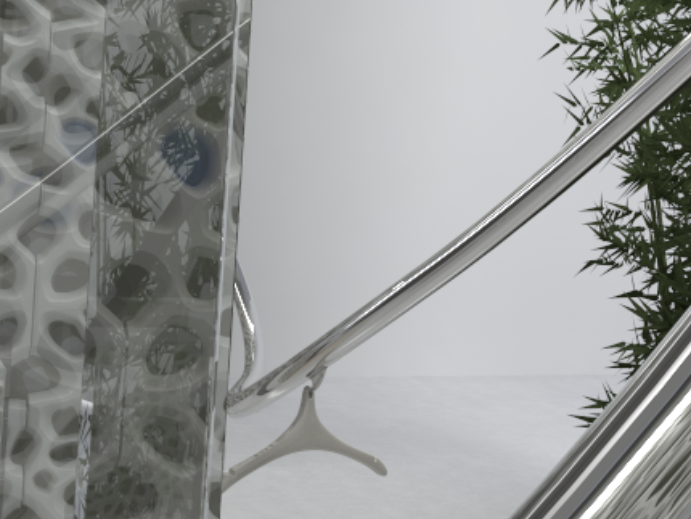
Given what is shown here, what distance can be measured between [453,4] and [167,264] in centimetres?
772

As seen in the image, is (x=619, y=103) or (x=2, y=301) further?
(x=619, y=103)

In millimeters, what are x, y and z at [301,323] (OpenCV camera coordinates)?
(-266, 388, 8832)

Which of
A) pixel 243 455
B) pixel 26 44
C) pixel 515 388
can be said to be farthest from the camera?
pixel 515 388

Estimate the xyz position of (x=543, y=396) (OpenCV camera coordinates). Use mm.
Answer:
(1196, 819, 8621)

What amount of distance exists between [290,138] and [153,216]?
7290mm

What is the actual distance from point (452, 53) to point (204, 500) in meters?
7.69

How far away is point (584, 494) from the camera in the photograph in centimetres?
54

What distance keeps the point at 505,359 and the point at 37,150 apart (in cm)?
807

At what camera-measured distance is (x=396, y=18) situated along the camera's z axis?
883 cm

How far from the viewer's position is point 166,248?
1442mm

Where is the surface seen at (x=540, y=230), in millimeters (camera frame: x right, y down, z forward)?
(1279, -188, 9302)

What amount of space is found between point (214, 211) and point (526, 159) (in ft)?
25.9

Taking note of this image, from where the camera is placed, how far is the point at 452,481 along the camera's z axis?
637cm

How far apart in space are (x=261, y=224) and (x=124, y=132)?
728cm

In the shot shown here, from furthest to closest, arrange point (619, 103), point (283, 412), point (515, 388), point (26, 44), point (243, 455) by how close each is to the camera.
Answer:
point (515, 388), point (283, 412), point (243, 455), point (619, 103), point (26, 44)

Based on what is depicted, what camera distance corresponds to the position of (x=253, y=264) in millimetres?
8693

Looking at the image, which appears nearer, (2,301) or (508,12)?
(2,301)

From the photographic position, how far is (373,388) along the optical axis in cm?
861

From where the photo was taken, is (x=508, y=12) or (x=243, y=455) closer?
(x=243, y=455)

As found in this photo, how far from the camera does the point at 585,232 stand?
9419 millimetres

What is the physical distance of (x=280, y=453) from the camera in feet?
9.82

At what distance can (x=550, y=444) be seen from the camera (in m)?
7.24
